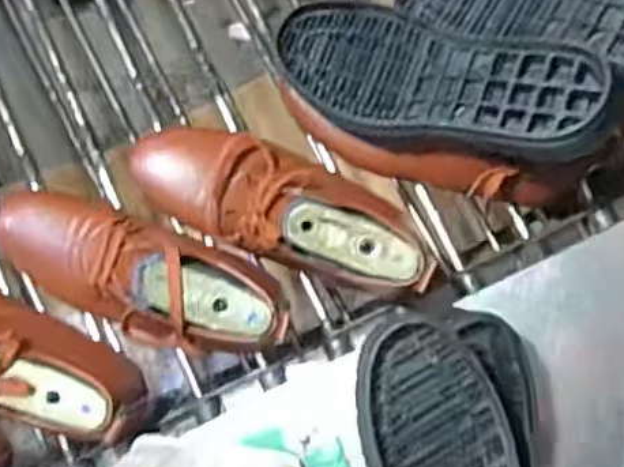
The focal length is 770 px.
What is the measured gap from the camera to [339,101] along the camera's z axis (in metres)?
0.650

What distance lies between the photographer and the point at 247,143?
25.62 inches

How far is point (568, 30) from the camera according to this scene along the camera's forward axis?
1.985 feet

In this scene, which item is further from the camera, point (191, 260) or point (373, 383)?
point (191, 260)

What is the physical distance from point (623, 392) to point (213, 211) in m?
0.383

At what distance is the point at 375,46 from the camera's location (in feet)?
2.153

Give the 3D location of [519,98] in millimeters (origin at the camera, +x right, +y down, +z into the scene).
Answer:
(153, -99, 571)

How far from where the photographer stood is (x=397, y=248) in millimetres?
605

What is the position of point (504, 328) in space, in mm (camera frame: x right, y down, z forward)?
(149, 74, 598)

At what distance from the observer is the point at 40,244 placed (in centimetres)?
69.3

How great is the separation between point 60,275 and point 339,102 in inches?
11.84

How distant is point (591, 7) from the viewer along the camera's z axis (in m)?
0.603

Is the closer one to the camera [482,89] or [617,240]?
[482,89]

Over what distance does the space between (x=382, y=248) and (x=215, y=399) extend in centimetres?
23.5

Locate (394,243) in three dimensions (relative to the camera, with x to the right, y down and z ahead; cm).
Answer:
(6.4, 0.7, 60.5)

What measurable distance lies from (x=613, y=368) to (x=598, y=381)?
0.059 feet

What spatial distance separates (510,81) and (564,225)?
192 millimetres

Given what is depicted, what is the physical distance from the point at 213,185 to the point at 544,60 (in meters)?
0.285

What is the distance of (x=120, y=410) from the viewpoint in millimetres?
634

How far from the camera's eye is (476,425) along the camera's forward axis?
0.573m

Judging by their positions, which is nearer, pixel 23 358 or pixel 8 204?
pixel 23 358
